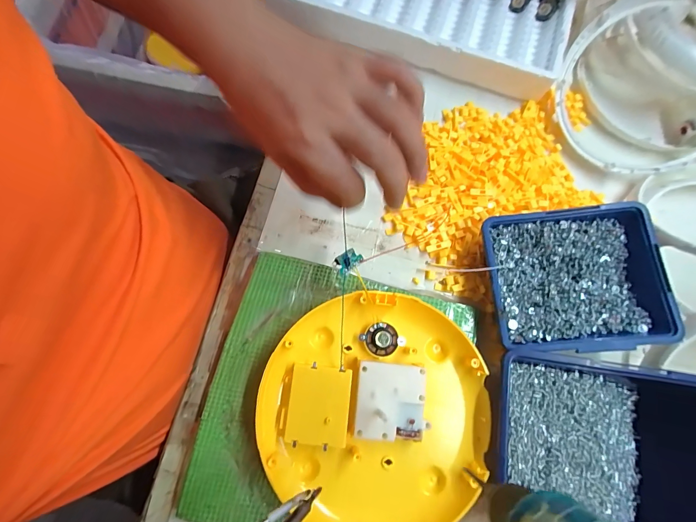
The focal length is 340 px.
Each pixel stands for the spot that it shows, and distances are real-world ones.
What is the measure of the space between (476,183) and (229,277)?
26.6 cm

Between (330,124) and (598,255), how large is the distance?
269 millimetres

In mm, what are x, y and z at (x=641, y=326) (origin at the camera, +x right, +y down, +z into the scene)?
(247, 55, 286)

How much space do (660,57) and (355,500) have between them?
0.54 meters

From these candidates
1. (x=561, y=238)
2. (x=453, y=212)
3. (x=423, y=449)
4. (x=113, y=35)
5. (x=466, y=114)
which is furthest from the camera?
(x=113, y=35)

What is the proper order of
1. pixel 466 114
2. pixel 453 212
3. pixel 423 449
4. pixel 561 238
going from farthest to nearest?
1. pixel 466 114
2. pixel 453 212
3. pixel 561 238
4. pixel 423 449

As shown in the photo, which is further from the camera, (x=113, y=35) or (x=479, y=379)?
(x=113, y=35)

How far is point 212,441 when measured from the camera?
282 mm

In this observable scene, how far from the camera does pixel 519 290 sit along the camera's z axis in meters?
0.31

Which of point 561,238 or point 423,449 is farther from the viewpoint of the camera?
point 561,238

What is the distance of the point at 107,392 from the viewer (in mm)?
224

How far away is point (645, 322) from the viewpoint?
286 mm

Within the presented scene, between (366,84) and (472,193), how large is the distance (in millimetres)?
186

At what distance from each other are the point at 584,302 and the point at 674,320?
63 millimetres

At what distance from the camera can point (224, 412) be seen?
28.8cm

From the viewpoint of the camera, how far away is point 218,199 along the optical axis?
418 mm

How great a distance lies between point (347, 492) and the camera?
26.3cm

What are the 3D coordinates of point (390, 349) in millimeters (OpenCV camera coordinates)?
(36, 75, 289)

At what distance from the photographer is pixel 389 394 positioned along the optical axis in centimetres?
26.4

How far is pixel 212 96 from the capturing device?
55.4 cm

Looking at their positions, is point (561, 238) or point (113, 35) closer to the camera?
point (561, 238)

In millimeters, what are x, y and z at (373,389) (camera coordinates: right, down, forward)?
(20, 100, 264)

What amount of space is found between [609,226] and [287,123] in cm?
29.7
